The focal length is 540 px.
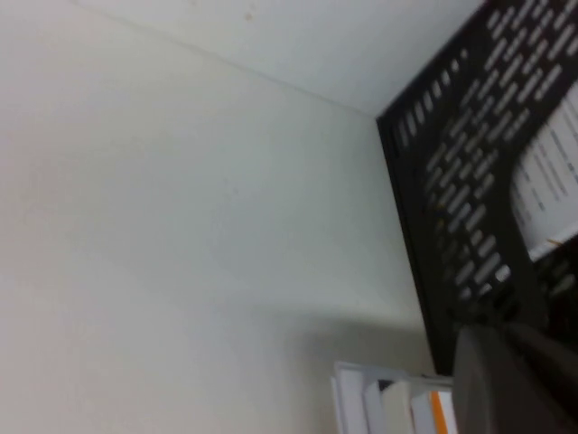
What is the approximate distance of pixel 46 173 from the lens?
338 mm

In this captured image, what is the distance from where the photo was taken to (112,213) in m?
0.35

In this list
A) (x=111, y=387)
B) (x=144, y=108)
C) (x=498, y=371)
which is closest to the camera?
(x=498, y=371)

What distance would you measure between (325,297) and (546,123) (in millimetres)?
191

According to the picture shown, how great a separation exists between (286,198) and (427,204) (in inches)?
4.69

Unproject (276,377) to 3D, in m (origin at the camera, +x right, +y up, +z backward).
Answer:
(-0.006, -0.096, -0.342)

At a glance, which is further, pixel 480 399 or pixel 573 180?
pixel 573 180

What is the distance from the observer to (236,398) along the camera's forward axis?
12.60 inches

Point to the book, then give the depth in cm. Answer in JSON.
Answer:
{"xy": [388, 408], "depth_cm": 29.1}

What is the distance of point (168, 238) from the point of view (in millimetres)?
356

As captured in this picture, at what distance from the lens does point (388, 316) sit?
41.3 centimetres

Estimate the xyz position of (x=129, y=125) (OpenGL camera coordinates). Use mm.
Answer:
(-111, 71, -391)

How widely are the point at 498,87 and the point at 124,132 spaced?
276 millimetres

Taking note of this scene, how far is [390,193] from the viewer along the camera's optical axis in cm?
49.6

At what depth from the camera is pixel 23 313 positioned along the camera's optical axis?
287 mm

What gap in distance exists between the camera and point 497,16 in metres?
0.43

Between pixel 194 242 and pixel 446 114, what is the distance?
0.24 metres

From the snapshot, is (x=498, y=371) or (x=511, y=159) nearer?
(x=498, y=371)
